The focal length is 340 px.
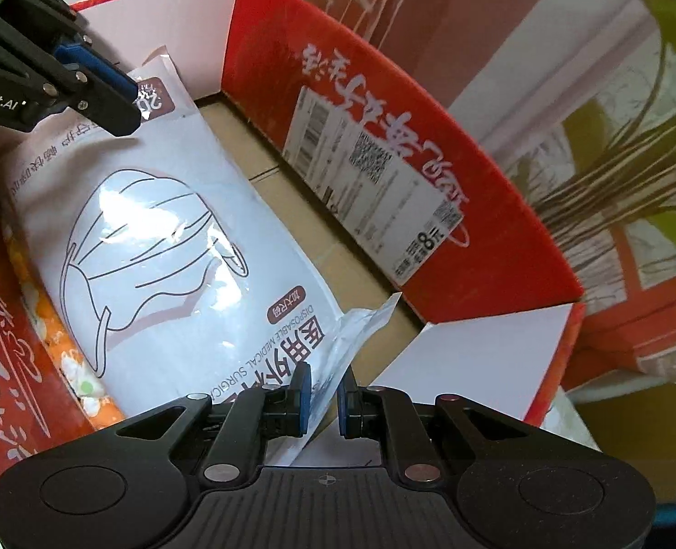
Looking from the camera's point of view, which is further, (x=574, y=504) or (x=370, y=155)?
(x=370, y=155)

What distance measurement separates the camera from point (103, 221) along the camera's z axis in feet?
0.432

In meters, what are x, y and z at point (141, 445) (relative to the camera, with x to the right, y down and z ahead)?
(-0.042, 0.036, 0.057)

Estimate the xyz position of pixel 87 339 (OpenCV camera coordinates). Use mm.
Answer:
(-116, 28, 124)

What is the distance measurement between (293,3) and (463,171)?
0.143 metres

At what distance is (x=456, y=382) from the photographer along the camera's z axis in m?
0.145

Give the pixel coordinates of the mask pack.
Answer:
(166, 230)

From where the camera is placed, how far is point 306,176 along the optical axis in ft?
0.758

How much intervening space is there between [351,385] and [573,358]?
36.7 cm

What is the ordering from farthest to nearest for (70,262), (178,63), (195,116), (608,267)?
(608,267) > (178,63) > (195,116) > (70,262)

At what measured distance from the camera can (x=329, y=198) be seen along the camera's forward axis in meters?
0.227

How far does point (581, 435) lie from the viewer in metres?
0.284

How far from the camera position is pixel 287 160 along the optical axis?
0.236 metres

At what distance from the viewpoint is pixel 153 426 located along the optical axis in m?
0.069

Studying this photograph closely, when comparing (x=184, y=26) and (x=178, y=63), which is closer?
(x=184, y=26)

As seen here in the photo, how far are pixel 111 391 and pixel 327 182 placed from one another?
0.178m

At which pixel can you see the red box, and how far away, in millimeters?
(385, 125), 170 millimeters

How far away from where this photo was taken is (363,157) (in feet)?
0.626

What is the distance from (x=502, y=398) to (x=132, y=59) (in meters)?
0.283
